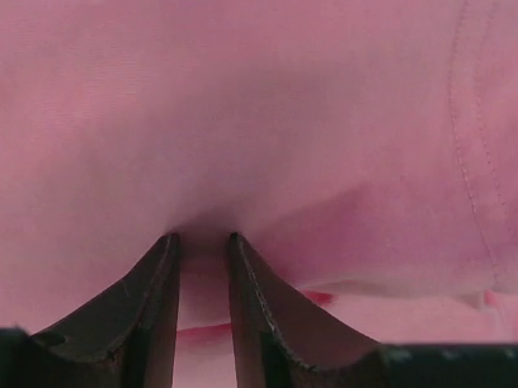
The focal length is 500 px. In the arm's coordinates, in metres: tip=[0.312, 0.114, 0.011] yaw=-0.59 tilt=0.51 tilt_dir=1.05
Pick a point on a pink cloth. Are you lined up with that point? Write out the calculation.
Pink cloth: at (291, 61)
Spot straight below the gripper: (202, 249)
Gap right in the image ≈ 0.022 m
Gap up in the image ≈ 0.055 m
Image right, in the arm's axes = (cos(yaw), sin(yaw)) = (cos(-0.59), sin(-0.59)) = (0.831, -0.556)
Image up, in the arm's axes = (-sin(yaw), cos(yaw)) = (0.556, 0.831)
Move = gap right * image right + gap up * image up = 0.022 * (0.831, -0.556) + 0.055 * (0.556, 0.831) = (0.049, 0.033) m
New position = tip + move = (0.312, 0.114) + (0.049, 0.033) = (0.361, 0.147) m
Length of the move = sqrt(0.049^2 + 0.033^2) = 0.059 m
Lined up (within 0.02 m)? 0.059 >= 0.02, so no
